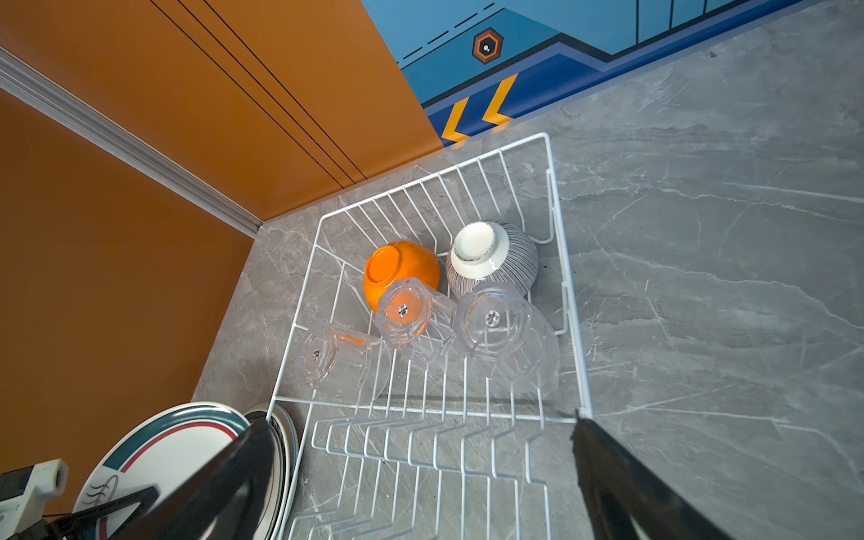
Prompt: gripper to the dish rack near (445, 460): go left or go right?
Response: right

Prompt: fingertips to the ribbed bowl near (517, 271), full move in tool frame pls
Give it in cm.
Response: right 10.5, down 6.6, forward 22.1

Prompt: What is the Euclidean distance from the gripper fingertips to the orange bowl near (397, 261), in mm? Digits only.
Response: 299

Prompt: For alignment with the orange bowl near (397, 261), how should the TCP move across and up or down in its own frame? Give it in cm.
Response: left 2.7, down 8.7

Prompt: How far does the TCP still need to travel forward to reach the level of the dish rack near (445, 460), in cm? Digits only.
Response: 14.3

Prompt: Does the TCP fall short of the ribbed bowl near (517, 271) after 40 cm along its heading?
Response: no

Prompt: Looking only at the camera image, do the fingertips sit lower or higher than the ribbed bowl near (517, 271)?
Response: lower

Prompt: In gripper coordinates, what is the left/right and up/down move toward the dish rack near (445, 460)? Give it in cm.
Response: right 2.9, down 24.3

